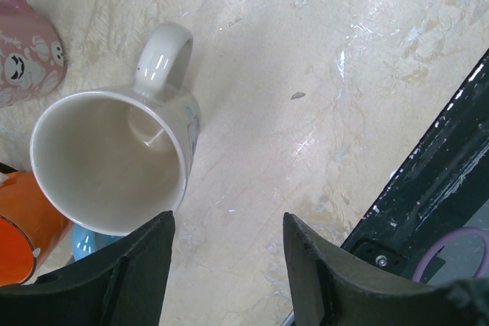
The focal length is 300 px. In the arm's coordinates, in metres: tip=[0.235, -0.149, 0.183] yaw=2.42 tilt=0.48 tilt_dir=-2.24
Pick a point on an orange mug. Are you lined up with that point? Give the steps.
Orange mug: at (7, 227)
Going straight down, the gripper lands at: (239, 133)
Gap right in the picture ≈ -0.203 m
Gap up in the picture ≈ -0.068 m
Picture right, in the arm's axes = (cos(yaw), sin(yaw)) = (cos(2.42), sin(2.42)) = (-0.751, 0.661)
Picture up, in the arm's axes = (-sin(yaw), cos(yaw)) = (-0.661, -0.751)
Move = gap right · picture right + gap up · picture up = -0.203 · (-0.751, 0.661) + (-0.068) · (-0.661, -0.751) = (0.197, -0.083) m
Goal = tip + move = (0.235, -0.149) + (0.197, -0.083) = (0.432, -0.232) m
Distance to move = √(0.197² + (-0.083)²) = 0.214 m
Lined up (within 0.02 m)? 0.214 ≥ 0.02, so no
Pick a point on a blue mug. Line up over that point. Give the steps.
Blue mug: at (89, 241)
Going straight down, the gripper lands at: (239, 133)
Gap right in the picture ≈ -0.120 m
Gap up in the picture ≈ -0.067 m
Picture right, in the arm's axes = (cos(yaw), sin(yaw)) = (cos(2.42), sin(2.42)) = (-0.751, 0.661)
Picture up, in the arm's axes = (-sin(yaw), cos(yaw)) = (-0.661, -0.751)
Move = gap right · picture right + gap up · picture up = -0.120 · (-0.751, 0.661) + (-0.067) · (-0.661, -0.751) = (0.134, -0.029) m
Goal = tip + move = (0.235, -0.149) + (0.134, -0.029) = (0.369, -0.178) m
Distance to move = √(0.134² + (-0.029)²) = 0.137 m
Lined up to begin with (within 0.02 m)? 0.137 ≥ 0.02, so no
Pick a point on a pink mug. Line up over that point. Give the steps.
Pink mug: at (5, 69)
Going straight down, the gripper lands at: (239, 133)
Gap right in the picture ≈ -0.160 m
Gap up in the picture ≈ 0.066 m
Picture right, in the arm's axes = (cos(yaw), sin(yaw)) = (cos(2.42), sin(2.42)) = (-0.751, 0.661)
Picture up, in the arm's axes = (-sin(yaw), cos(yaw)) = (-0.661, -0.751)
Move = gap right · picture right + gap up · picture up = -0.160 · (-0.751, 0.661) + 0.066 · (-0.661, -0.751) = (0.077, -0.155) m
Goal = tip + move = (0.235, -0.149) + (0.077, -0.155) = (0.312, -0.304) m
Distance to move = √(0.077² + (-0.155)²) = 0.173 m
Lined up to begin with (within 0.02 m)? 0.173 ≥ 0.02, so no
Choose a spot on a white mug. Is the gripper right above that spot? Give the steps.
White mug: at (113, 139)
Going straight down, the gripper lands at: (239, 133)
Gap right in the picture ≈ -0.093 m
Gap up in the picture ≈ 0.015 m (as if seen from straight overhead; perspective puts the point's pixel below the landing spot)
Picture right, in the arm's axes = (cos(yaw), sin(yaw)) = (cos(2.42), sin(2.42)) = (-0.751, 0.661)
Picture up, in the arm's axes = (-sin(yaw), cos(yaw)) = (-0.661, -0.751)
Move = gap right · picture right + gap up · picture up = -0.093 · (-0.751, 0.661) + 0.015 · (-0.661, -0.751) = (0.060, -0.073) m
Goal = tip + move = (0.235, -0.149) + (0.060, -0.073) = (0.295, -0.222) m
Distance to move = √(0.060² + (-0.073)²) = 0.094 m
Lined up (within 0.02 m)? 0.094 ≥ 0.02, so no
